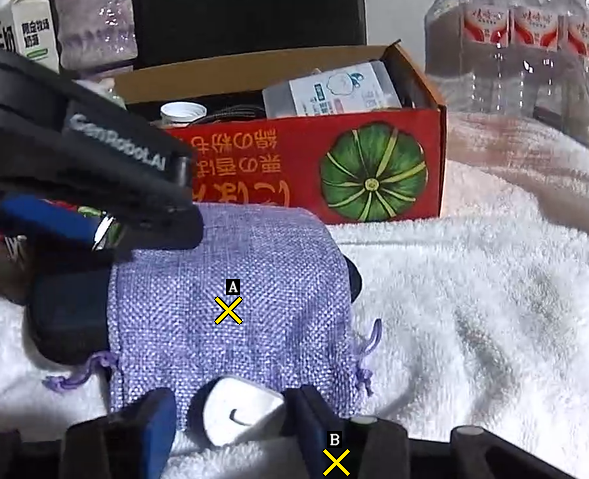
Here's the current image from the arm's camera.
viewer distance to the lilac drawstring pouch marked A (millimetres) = 177
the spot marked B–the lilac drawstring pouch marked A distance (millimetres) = 92
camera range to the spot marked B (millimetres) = 94
